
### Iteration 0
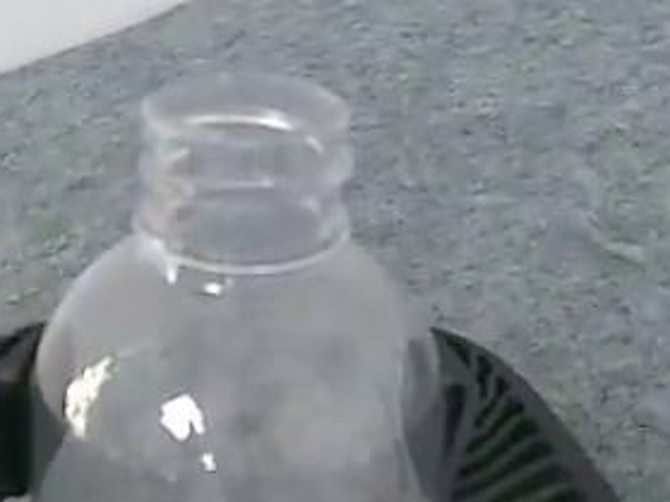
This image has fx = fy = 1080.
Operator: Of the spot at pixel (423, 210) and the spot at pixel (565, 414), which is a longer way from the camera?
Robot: The spot at pixel (423, 210).

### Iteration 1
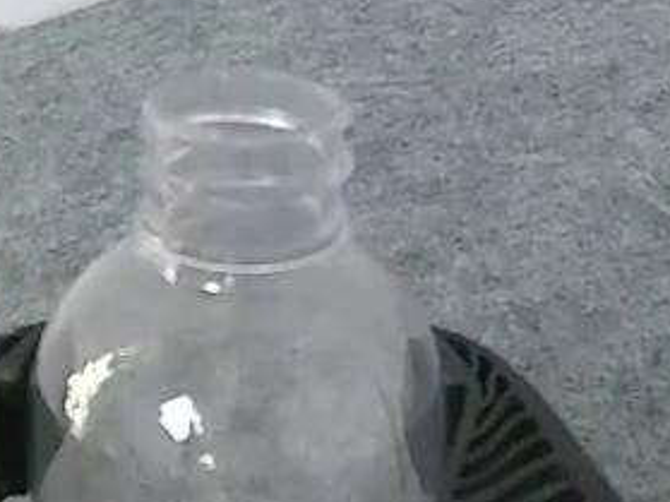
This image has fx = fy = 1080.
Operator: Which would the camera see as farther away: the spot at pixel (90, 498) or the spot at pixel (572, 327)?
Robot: The spot at pixel (572, 327).

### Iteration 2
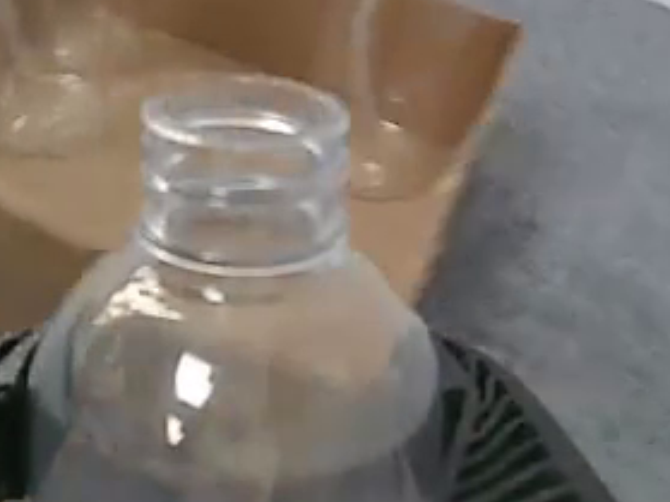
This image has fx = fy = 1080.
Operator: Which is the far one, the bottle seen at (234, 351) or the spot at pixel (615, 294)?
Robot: The spot at pixel (615, 294).

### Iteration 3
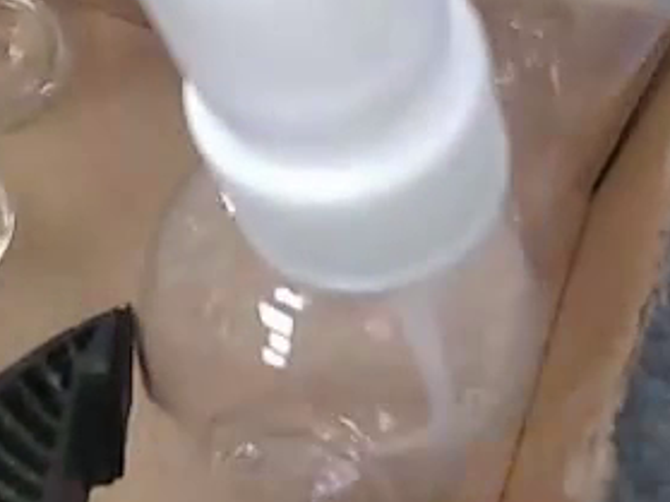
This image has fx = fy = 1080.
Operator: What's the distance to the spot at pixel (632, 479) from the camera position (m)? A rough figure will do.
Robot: Around 0.20 metres.
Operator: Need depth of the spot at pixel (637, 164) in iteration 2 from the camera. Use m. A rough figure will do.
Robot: Around 0.37 metres.
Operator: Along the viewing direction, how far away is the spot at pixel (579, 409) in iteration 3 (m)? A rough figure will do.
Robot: Around 0.16 metres.
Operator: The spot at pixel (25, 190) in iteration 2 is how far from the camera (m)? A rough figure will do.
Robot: Around 0.30 metres.
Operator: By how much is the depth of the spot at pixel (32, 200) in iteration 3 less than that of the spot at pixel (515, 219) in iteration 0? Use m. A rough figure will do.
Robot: 0.12 metres.
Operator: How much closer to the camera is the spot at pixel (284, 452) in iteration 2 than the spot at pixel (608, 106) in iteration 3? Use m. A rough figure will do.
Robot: 0.09 metres.
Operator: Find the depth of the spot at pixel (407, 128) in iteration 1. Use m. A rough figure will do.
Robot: Around 0.36 metres.
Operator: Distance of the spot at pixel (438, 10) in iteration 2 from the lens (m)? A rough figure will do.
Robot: Around 0.31 metres.
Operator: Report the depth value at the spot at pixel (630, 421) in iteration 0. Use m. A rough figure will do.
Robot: Around 0.28 metres.
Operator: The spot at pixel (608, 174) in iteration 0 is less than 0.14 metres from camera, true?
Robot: No.
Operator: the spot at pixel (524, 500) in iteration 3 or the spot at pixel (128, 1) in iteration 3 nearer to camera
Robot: The spot at pixel (524, 500) in iteration 3.
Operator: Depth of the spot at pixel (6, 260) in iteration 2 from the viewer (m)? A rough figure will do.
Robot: Around 0.23 metres.
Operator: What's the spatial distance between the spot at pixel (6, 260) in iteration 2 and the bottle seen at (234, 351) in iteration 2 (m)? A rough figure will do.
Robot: Around 0.14 metres.
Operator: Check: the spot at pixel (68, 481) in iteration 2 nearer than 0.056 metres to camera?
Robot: No.
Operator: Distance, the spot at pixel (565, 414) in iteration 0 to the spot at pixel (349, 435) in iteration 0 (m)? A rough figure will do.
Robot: Around 0.18 metres.
